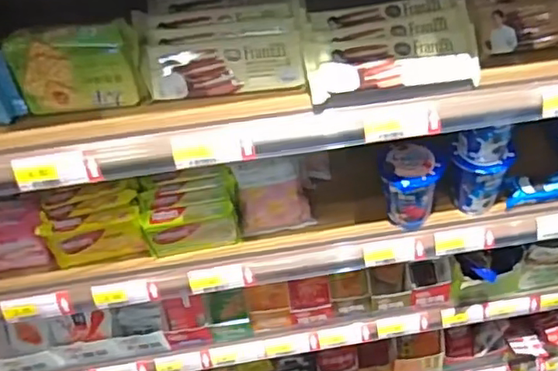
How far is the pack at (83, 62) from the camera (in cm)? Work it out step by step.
Endpoints: (9, 69), (140, 54)
Real span ≈ 15.1 cm
Span in the image = √((140 - 9)² + (69 - 54)²) = 132 px
Focal length ≈ 620 px
Distance = focal length × real span / span in the image = 620 × 15.1 / 132 = 70.9 cm
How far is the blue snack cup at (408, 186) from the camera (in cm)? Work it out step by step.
Endpoints: (412, 142), (412, 230)
Real span ≈ 12.8 cm
Span in the image = 230 - 142 = 88 px
Distance = focal length × real span / span in the image = 620 × 12.8 / 88 = 90.2 cm
